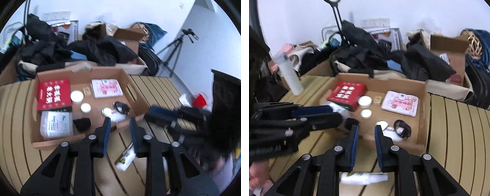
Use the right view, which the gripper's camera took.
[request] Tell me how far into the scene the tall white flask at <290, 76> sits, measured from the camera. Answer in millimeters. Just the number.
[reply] 384
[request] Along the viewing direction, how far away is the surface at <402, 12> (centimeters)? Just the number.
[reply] 57.8
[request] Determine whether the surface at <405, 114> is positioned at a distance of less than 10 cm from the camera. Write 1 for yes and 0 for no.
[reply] 0
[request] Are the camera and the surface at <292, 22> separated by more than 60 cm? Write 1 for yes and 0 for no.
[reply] 1
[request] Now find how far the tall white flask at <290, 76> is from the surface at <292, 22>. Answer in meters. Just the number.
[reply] 1.280
